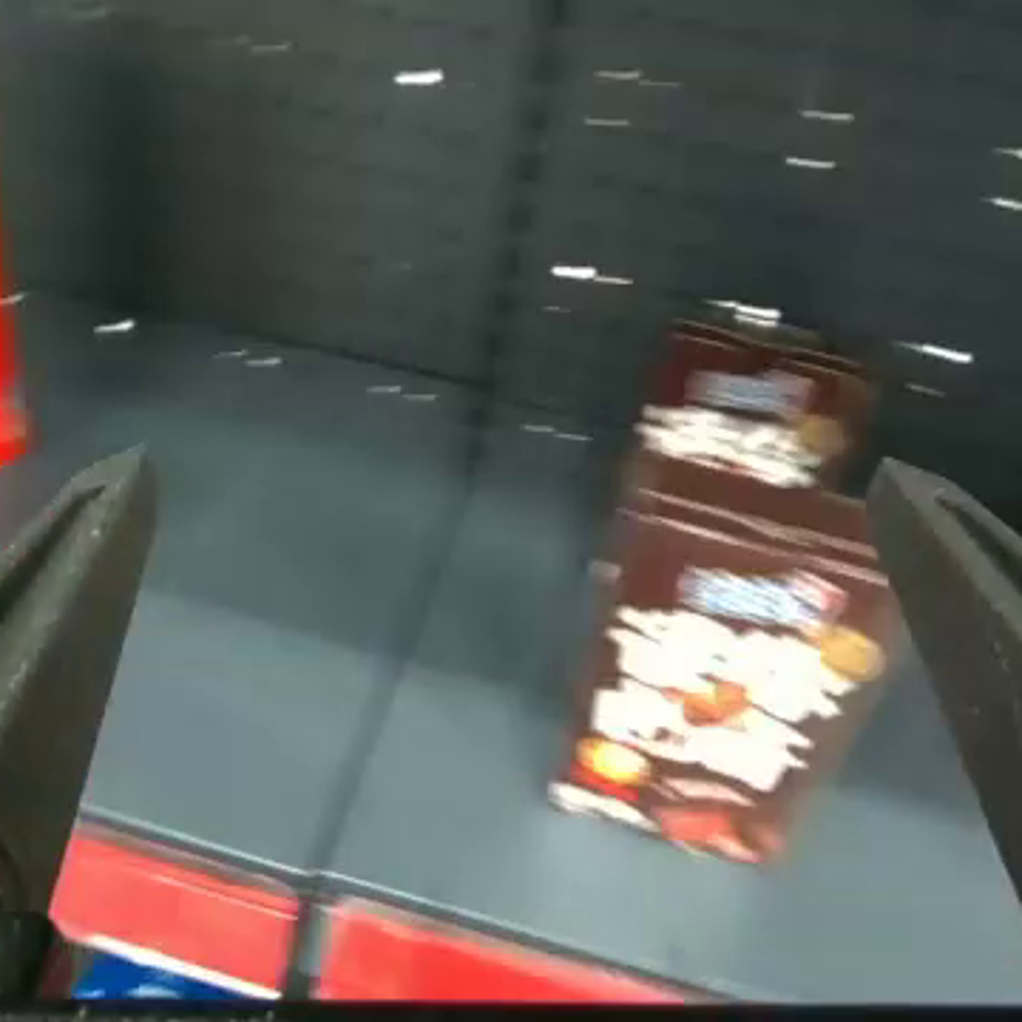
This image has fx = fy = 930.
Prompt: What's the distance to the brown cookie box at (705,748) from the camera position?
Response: roughly 33.7 centimetres

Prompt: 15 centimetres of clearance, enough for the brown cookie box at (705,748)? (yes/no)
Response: yes

